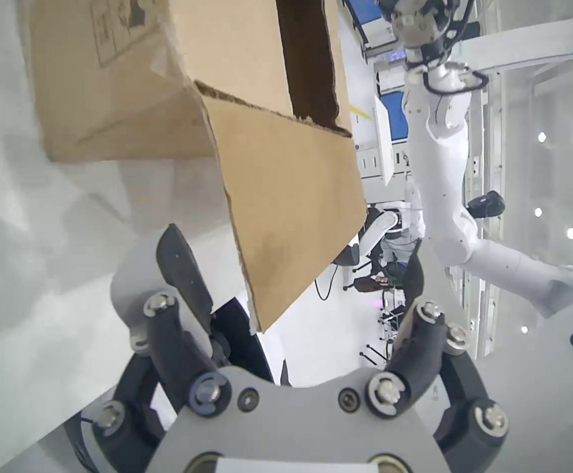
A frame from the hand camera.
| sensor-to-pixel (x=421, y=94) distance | 36.8 cm |
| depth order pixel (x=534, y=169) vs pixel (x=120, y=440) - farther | pixel (x=534, y=169) |
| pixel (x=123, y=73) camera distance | 10.7 cm |
